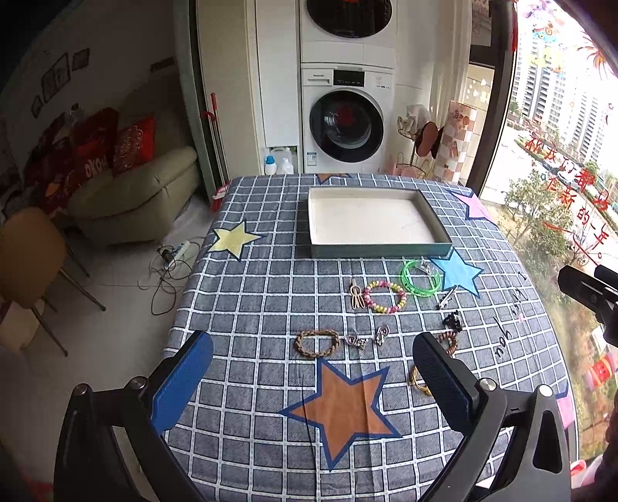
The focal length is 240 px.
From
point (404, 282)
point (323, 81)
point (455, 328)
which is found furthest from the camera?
point (323, 81)

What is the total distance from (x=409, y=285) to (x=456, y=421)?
353 millimetres

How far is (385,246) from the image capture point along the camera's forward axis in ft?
1.374

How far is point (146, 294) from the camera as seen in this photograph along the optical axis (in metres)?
1.041

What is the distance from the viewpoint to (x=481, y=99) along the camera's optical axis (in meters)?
0.931

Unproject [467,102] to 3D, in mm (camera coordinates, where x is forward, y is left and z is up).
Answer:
(1052, -1040, 1076)

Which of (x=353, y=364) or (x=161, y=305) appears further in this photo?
(x=161, y=305)

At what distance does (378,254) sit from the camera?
1.433ft

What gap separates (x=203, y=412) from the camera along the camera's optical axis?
0.255 metres

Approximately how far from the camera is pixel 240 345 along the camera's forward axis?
1.079 feet

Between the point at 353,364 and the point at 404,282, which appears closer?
the point at 353,364

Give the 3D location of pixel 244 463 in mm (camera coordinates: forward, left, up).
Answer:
(214, 84, -252)

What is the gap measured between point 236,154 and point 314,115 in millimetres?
555

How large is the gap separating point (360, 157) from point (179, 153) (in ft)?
3.589

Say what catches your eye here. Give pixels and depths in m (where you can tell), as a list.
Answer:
- empty white tray (440,228): 0.464 m
- sofa (135,197): 0.920 m
- brown braided bracelet (318,342)
- pink-yellow bracelet (385,296)
- chair (35,263)
- green bangle (421,278)

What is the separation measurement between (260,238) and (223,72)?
1.046m

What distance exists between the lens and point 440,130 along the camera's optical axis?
1.078 meters

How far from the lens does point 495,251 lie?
45.3 centimetres
